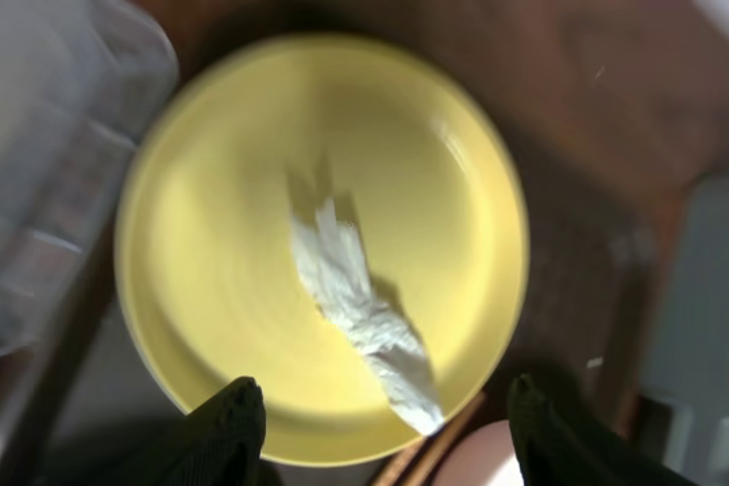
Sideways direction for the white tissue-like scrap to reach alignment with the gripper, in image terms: right.
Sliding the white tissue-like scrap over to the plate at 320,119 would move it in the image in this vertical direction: up.
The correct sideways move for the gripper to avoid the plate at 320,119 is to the right.
